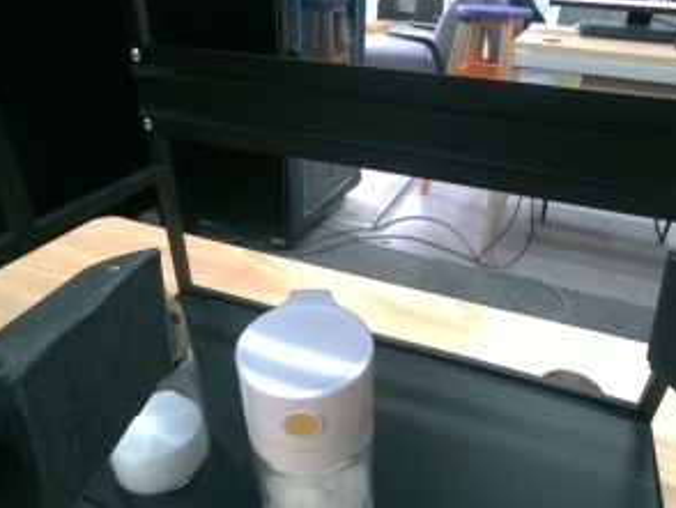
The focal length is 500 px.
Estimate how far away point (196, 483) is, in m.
0.294
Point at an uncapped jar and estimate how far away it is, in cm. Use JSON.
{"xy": [157, 440], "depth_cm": 26.7}
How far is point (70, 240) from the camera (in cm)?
55.6
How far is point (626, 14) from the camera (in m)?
1.685
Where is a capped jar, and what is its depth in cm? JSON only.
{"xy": [304, 401], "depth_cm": 19.4}
